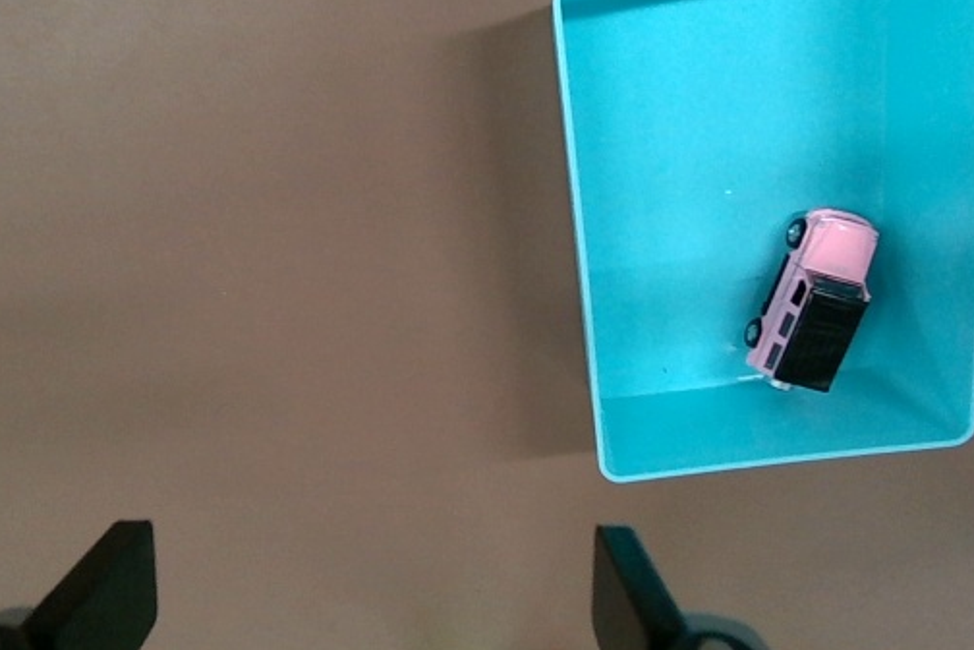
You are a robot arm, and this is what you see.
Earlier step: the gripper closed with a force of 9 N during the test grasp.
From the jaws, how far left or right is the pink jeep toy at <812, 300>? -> Right 268mm.
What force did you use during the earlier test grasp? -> 9 N
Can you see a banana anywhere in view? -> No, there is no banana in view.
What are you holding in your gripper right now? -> Nothing, the gripper is empty
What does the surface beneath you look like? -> A plain brown surface
